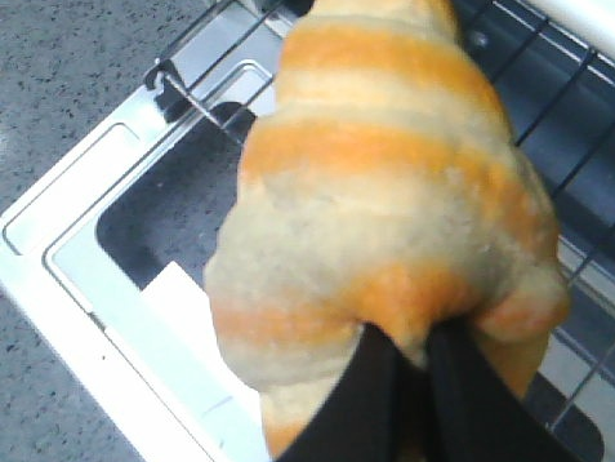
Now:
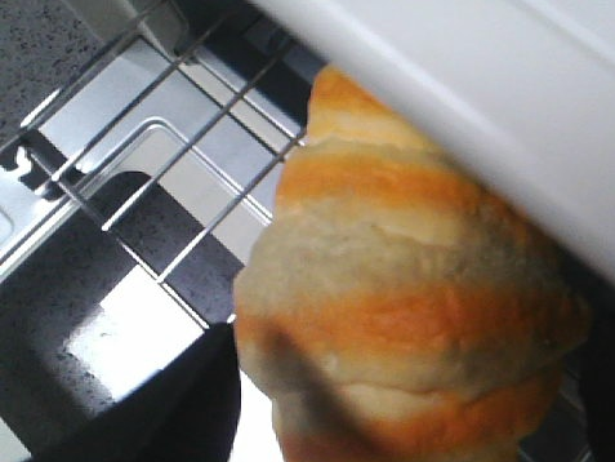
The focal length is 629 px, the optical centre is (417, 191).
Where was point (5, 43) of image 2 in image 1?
[118, 14]
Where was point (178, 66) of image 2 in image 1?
[263, 21]
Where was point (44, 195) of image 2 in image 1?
[166, 118]
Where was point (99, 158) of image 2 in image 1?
[204, 92]
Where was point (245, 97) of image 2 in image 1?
hidden
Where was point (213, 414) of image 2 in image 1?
on the gripper
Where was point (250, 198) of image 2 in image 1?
hidden
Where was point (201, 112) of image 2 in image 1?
hidden
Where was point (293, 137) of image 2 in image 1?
hidden
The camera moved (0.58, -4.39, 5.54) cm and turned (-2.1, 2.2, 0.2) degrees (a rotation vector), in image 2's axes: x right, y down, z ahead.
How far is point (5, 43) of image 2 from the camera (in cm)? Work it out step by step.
Same point in image 1: (118, 14)
Lens distortion: small
With the camera's turn undone = (118, 14) rotated by (2.1, -2.2, -0.2) degrees = (84, -14)
Shift in x = 84 - 5 = 79 px
Pixels from centre = 84 - 417 = -333 px
Depth = (focal length × move right - pixels from centre × move ahead) / shift = (629 × 0.58 - (-333) × 5.54) / 79 = (364.82 - (-1844.82)) / 79 = 2209.64 / 79 = 28.0 cm
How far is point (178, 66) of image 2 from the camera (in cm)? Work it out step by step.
Same point in image 1: (263, 21)
Lens distortion: small
With the camera's turn undone = (263, 21) rotated by (2.1, -2.2, -0.2) degrees = (235, -5)
Shift in y = -5 - 66 = -71 px
Pixels from centre = -5 - 191 = -196 px
Depth = (focal length × move down - pixels from centre × move ahead) / shift = (629 × (-4.39) - (-196) × 5.54) / (-71) = (-2761.31 - (-1085.84)) / (-71) = -1675.47 / (-71) = 23.6 cm
